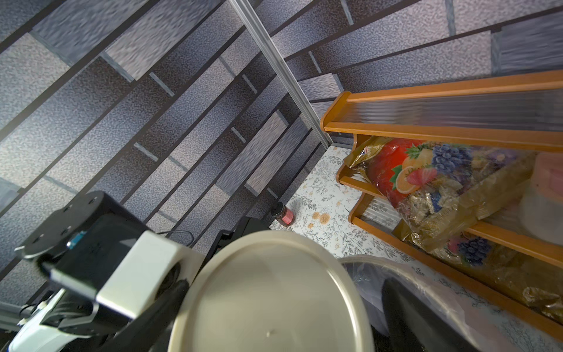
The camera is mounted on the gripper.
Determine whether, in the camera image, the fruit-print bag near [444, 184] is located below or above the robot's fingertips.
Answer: In the camera image, the fruit-print bag near [444, 184] is above the robot's fingertips.
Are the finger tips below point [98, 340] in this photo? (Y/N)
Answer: N.
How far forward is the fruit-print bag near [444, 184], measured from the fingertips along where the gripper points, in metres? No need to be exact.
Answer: 0.21 m in the pointing direction.
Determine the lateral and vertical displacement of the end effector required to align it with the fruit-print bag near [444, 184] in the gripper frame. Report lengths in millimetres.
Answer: Shift 250 mm to the right and 59 mm down.
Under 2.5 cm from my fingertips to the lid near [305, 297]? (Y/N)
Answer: Y
